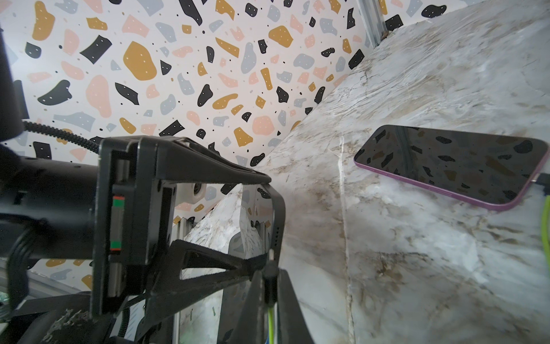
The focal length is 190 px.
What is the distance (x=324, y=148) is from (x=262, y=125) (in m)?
0.231

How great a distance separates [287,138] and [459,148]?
30.3cm

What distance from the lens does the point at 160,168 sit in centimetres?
10.5

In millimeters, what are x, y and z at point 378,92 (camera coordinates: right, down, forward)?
(195, -132, 349)

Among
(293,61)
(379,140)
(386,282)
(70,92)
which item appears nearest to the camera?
(386,282)

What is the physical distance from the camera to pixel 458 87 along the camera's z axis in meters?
0.250

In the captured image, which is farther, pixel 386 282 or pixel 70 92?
pixel 70 92

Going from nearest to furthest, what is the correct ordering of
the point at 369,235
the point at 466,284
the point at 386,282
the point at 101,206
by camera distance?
the point at 101,206
the point at 466,284
the point at 386,282
the point at 369,235

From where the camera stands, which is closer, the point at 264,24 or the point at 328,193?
the point at 328,193

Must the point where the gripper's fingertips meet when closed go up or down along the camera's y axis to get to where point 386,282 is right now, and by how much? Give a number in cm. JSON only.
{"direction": "down", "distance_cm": 3.6}

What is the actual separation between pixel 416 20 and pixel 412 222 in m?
0.532

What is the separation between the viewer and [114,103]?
0.400 metres

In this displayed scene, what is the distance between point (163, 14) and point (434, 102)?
1.647 ft

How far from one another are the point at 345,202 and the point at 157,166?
0.677 feet

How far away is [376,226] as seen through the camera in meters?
0.195

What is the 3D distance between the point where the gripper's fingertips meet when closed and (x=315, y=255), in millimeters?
134

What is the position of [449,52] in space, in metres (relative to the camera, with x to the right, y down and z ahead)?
(0.284, -0.175, 0.306)

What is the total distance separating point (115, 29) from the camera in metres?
0.371

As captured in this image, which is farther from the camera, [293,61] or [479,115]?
[293,61]

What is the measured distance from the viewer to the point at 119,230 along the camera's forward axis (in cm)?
10.6

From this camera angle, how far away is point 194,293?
13.2 cm

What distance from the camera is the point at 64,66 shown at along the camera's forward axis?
36.0 cm

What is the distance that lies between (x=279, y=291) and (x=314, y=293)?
13.5 cm

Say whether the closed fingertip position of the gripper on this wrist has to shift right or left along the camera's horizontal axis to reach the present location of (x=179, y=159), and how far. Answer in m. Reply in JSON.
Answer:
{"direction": "left", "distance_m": 0.052}

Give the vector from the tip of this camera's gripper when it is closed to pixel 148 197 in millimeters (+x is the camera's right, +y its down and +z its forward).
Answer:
(-68, -37, 10)

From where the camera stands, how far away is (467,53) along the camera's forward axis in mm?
281

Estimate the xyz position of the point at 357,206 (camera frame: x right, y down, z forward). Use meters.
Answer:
(0.100, 0.039, 0.224)
